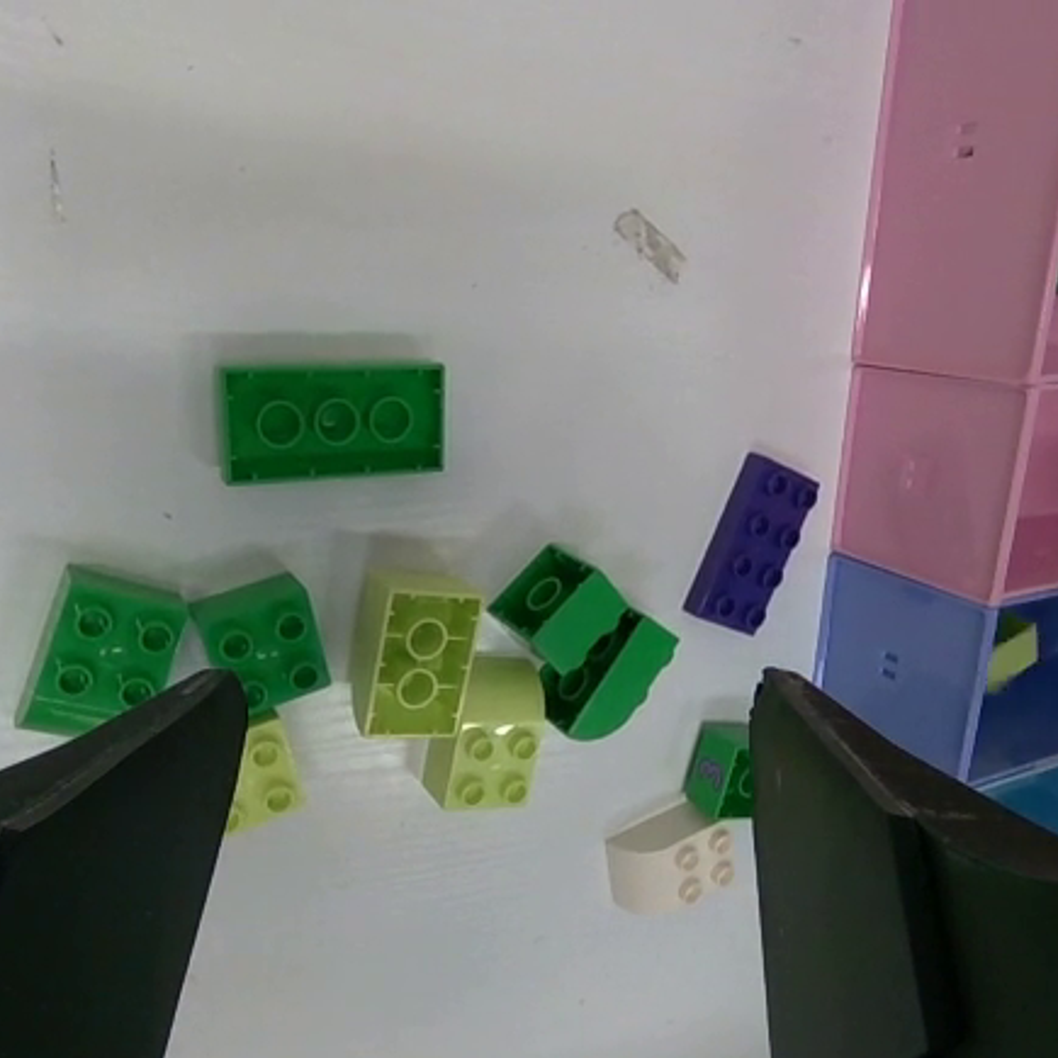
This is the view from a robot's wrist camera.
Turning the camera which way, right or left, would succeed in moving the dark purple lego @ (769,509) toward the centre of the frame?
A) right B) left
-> A
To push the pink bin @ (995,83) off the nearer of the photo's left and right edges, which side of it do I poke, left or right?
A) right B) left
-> B
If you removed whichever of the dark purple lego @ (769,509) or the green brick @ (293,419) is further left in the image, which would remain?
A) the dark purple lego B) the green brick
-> A
